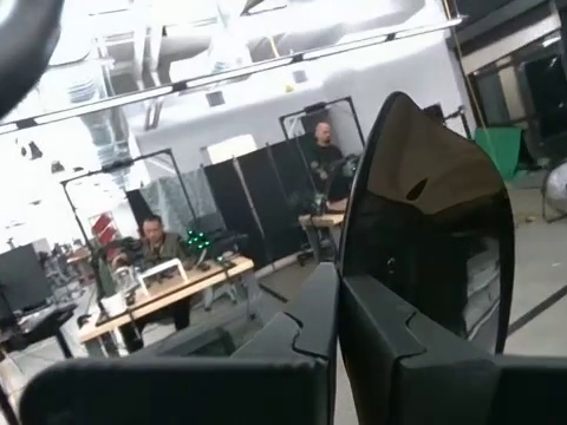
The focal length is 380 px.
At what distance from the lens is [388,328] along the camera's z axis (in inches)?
2.63

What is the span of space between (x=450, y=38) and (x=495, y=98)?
0.96 meters

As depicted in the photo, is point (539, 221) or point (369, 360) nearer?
point (369, 360)

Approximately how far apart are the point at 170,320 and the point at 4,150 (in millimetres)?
2167

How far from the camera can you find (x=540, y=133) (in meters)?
4.37

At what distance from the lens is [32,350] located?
3.02 m

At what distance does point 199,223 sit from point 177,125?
109.5 cm

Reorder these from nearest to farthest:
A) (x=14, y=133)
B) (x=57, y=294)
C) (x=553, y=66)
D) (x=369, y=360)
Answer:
1. (x=369, y=360)
2. (x=57, y=294)
3. (x=14, y=133)
4. (x=553, y=66)

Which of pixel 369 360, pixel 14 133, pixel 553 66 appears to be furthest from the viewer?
pixel 553 66

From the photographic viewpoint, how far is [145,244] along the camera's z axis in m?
3.63

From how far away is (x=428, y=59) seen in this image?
15.509 ft

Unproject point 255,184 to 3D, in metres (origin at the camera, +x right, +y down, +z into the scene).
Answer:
(-0.320, -0.326, 4.558)

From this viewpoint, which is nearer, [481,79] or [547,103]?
[547,103]

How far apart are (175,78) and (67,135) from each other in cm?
117.6

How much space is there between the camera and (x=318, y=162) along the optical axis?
4.43 meters

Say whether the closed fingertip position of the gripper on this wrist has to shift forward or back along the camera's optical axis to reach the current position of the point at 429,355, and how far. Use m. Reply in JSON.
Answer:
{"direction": "back", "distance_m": 0.052}

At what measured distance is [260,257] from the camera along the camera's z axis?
15.177ft

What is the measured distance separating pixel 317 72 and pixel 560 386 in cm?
476.2

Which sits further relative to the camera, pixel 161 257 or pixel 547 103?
pixel 547 103

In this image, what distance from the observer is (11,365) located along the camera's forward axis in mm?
3000

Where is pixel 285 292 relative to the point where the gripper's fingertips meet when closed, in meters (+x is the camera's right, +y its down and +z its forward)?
(0.011, 0.922, 4.411)

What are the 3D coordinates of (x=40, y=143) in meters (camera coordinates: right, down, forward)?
(-2.276, -0.649, 3.698)

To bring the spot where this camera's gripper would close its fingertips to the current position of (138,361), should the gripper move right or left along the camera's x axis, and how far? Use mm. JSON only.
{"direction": "left", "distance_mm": 29}

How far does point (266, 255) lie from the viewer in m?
4.64

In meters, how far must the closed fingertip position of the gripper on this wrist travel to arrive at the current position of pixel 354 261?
0.008

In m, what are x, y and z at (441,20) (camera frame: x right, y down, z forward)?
(1.930, -2.346, 4.568)

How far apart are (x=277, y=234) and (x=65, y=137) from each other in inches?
94.54
